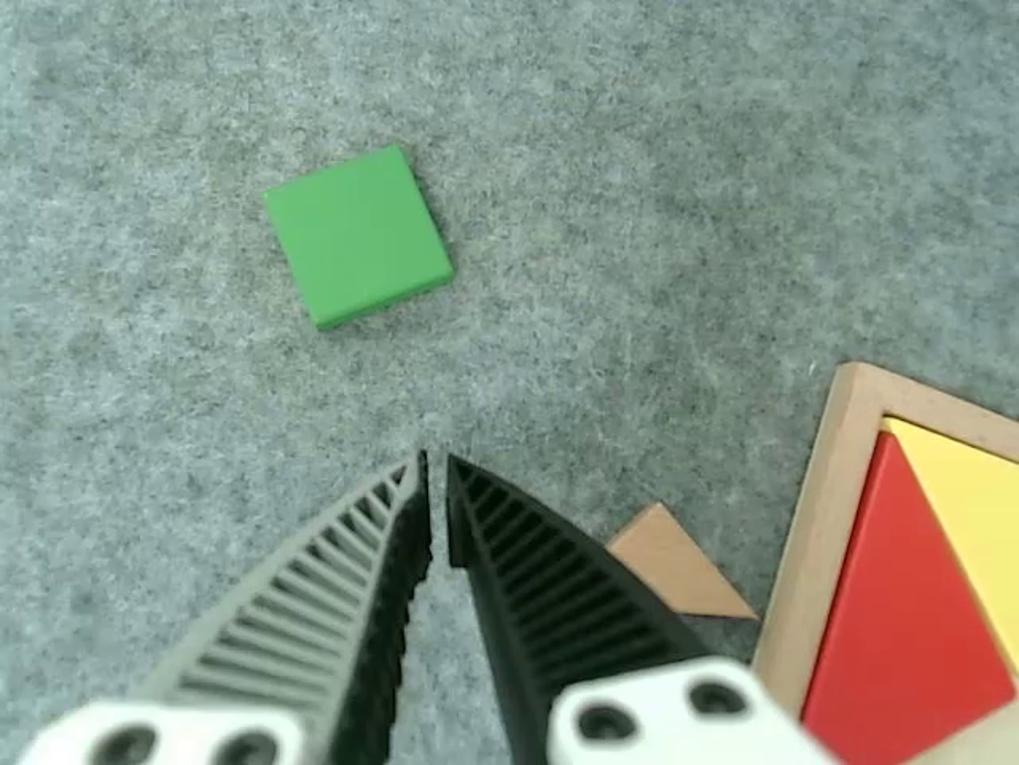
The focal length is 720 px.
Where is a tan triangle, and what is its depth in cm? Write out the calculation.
Location: (677, 561)
Endpoints: (631, 521), (712, 616)
Size in pixels = sqrt((712 - 631)^2 + (616 - 521)^2) = 125 px
True size ≈ 2.9 cm
Depth = focal length * true size / size in pixels = 720 * 2.9 / 125 = 16.7 cm
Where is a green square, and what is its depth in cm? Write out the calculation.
Location: (354, 235)
Endpoints: (288, 262), (428, 208)
Size in pixels = sqrt((428 - 288)^2 + (262 - 208)^2) = 150 px
True size ≈ 3.6 cm
Depth = focal length * true size / size in pixels = 720 * 3.6 / 150 = 17.3 cm
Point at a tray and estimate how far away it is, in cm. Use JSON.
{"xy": [815, 534], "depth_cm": 16.6}
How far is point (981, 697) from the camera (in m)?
0.161
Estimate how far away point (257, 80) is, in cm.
18.7
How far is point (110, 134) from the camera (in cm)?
18.3
